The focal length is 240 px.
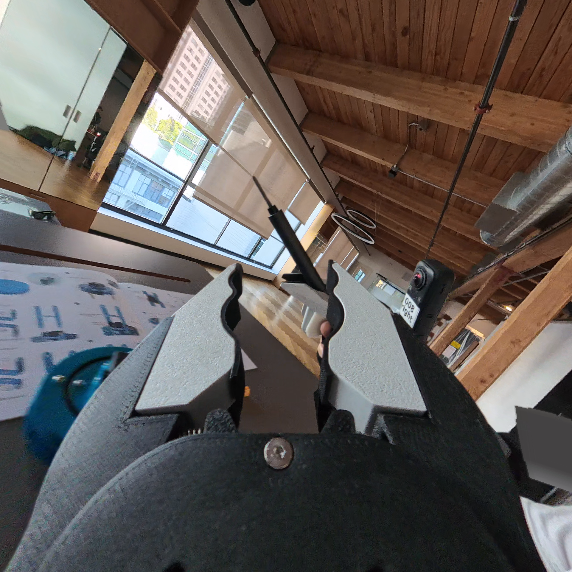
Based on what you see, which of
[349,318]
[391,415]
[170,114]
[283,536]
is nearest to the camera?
[283,536]

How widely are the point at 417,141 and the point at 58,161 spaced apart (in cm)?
413.7

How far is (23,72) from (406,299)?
120.70 inches

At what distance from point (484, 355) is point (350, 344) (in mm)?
2566

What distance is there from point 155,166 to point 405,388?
4.203 metres

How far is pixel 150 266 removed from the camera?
2.220 ft

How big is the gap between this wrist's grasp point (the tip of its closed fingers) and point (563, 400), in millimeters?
5334

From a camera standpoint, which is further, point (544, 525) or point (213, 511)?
point (544, 525)

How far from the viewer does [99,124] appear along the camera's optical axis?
2.256 meters

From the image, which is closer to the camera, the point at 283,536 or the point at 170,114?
the point at 283,536

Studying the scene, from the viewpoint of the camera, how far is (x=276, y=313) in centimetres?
477.0

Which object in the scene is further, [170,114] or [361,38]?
[170,114]

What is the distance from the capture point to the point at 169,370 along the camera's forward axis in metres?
0.072

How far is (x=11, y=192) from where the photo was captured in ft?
4.751

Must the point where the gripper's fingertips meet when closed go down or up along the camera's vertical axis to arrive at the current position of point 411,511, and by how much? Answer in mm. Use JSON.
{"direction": "down", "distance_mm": 54}

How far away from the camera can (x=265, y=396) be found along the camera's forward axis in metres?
0.478

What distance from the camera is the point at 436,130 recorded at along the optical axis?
292.3cm

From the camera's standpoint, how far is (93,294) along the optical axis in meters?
0.413

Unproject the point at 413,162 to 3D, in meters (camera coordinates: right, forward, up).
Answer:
(1.850, 3.470, 1.785)

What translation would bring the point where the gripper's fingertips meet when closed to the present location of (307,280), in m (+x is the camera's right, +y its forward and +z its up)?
(0.025, 0.123, -0.008)

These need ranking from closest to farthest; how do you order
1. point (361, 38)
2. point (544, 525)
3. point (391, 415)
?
point (391, 415), point (544, 525), point (361, 38)

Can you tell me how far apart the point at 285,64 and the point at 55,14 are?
7.779ft

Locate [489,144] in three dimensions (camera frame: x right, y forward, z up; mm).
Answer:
(2227, 2628, 1548)

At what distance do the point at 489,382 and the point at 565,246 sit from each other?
172.1 cm

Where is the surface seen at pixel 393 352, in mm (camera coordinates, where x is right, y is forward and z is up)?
(34, 77, -21)

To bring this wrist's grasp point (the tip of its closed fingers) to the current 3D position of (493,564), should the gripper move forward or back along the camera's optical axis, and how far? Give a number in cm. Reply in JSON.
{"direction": "back", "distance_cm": 11.6}

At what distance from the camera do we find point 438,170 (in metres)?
3.316
